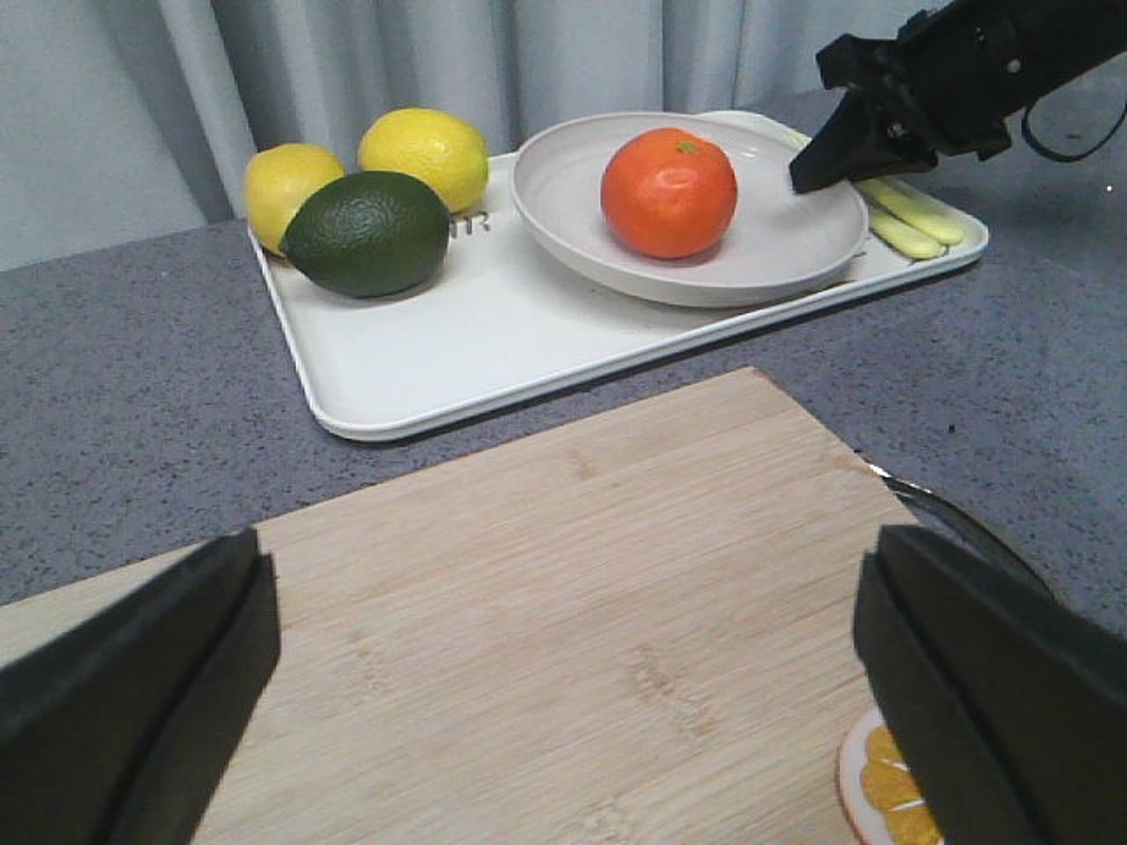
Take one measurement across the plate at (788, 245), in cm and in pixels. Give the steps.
Actual span ≈ 19.5 cm
Opposite edges: (514, 176), (861, 246)
Span in pixels = √((861 - 514)² + (246 - 176)²) = 354 px
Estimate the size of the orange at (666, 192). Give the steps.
Actual span ≈ 7.1 cm
Opposite edges: (607, 163), (727, 223)
Span in pixels = √((727 - 607)² + (223 - 163)²) = 134 px
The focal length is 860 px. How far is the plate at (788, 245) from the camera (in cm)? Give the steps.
Depth = focal length · actual span / span in pixels = 860 · 19.5 / 354 = 47.4 cm
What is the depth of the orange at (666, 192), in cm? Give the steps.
Depth = focal length · actual span / span in pixels = 860 · 7.1 / 134 = 45.6 cm
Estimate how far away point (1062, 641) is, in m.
0.07
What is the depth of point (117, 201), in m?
0.54
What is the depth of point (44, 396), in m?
0.42
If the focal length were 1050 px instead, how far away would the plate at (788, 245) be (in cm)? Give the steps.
Depth = focal length · actual span / span in pixels = 1050 · 19.5 / 354 = 57.8 cm
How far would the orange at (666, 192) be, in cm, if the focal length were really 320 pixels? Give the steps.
Depth = focal length · actual span / span in pixels = 320 · 7.1 / 134 = 17.0 cm
